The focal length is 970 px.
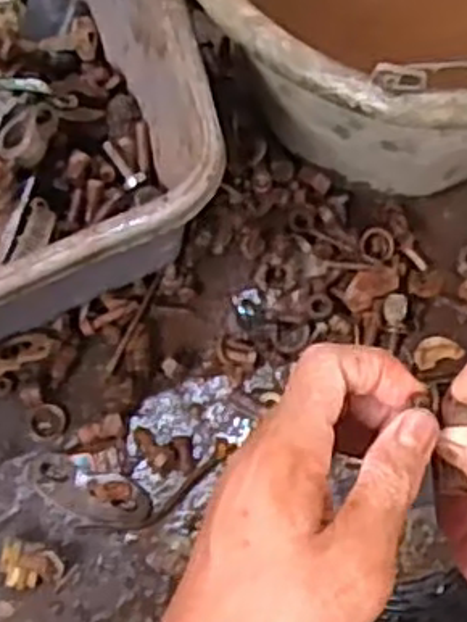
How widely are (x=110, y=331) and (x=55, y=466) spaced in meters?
0.085

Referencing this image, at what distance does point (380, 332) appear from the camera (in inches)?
22.40

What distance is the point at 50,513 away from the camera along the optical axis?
519 mm

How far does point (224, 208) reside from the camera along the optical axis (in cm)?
58.4

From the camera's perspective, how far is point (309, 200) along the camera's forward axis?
59.1 cm

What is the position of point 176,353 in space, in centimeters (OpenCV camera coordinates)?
(-3.3, 2.6, 56.5)

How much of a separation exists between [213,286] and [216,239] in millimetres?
28

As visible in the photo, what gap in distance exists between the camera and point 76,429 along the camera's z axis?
21.51 inches

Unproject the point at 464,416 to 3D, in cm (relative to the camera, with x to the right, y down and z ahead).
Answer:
(8.3, 3.8, 34.4)

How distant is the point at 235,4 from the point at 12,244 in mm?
167

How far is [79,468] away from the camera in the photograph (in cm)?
52.5

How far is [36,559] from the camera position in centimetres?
49.9

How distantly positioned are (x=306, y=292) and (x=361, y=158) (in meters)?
0.085

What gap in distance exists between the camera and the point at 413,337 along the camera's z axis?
571 millimetres

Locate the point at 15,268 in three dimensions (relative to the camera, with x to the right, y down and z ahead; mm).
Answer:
(-99, -19, 443)

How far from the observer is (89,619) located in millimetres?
503
